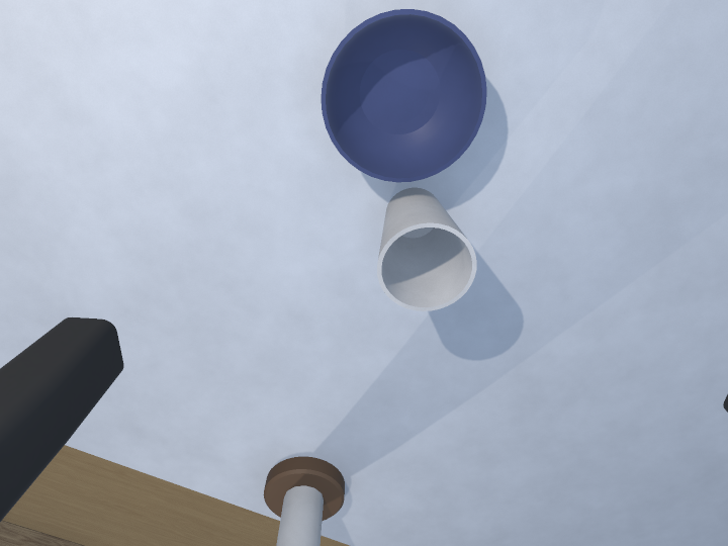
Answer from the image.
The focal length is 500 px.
<question>Farther one, the surface at (47, 310) or the bowl at pixel (403, 95)?</question>
<answer>the surface at (47, 310)</answer>
<question>distance from camera to the cup at pixel (423, 254)? Give it in meters.</question>
<answer>0.397 metres</answer>
<question>Depth to the surface at (561, 222), please. Give it in meters.</question>
<answer>0.418 metres</answer>
<question>How much farther than the surface at (215, 71) is the surface at (598, 290) from the camera? Give it in meters.</question>
<answer>0.088 metres</answer>
<question>how far the cup at pixel (423, 254) from the bowl at pixel (403, 95)
Give it in meters.</question>
<answer>0.121 metres</answer>
<question>How far away from the viewer does the surface at (559, 146) sit? Give it in meters.</question>
<answer>0.388 metres</answer>
<question>Depth to the surface at (303, 39), please. Give it in meters.</question>
<answer>0.352 metres</answer>
<question>Report the depth value at the surface at (368, 50). Give it in meters.</question>
<answer>0.345 metres</answer>
